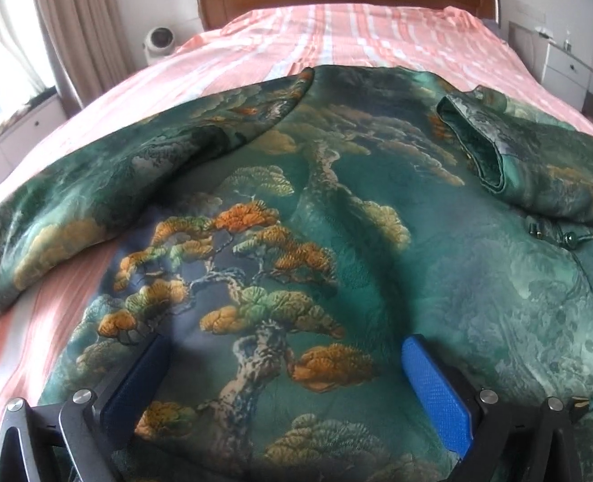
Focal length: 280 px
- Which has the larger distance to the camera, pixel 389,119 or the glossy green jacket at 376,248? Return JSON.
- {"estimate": "pixel 389,119"}
